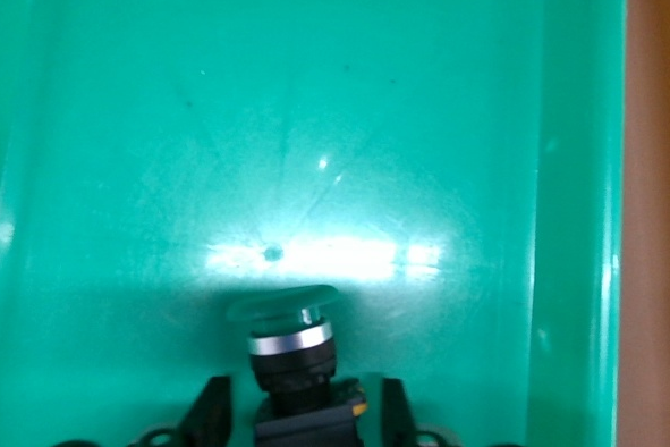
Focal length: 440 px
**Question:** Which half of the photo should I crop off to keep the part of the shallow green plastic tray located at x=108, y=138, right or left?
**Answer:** right

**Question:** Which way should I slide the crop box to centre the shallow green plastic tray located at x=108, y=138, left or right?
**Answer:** left

